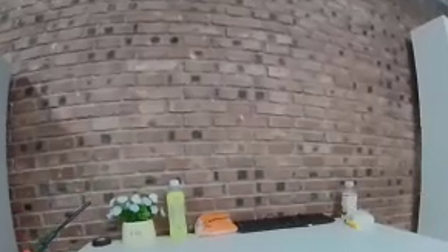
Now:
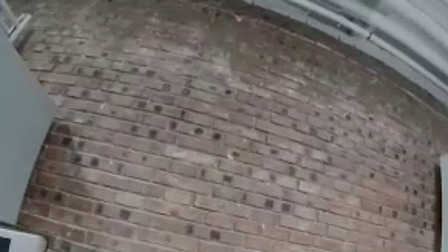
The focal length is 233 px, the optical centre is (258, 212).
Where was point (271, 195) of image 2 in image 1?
[242, 86]
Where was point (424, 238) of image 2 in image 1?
[402, 111]
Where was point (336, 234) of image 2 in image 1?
[313, 113]
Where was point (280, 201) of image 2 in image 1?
[252, 90]
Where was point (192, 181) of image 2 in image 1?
[161, 89]
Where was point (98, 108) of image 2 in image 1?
[49, 50]
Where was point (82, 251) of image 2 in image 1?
[77, 185]
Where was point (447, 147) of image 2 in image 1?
[416, 21]
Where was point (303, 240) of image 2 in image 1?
[282, 123]
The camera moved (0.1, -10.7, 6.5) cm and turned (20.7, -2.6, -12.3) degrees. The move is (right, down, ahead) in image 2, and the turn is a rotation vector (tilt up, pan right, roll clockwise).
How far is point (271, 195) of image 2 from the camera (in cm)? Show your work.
In image 1: (242, 86)
Lens distortion: too large to triangulate
Depth ≈ 99.6 cm
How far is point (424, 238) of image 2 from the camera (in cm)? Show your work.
In image 1: (402, 111)
Lens distortion: too large to triangulate
Depth ≈ 122.7 cm
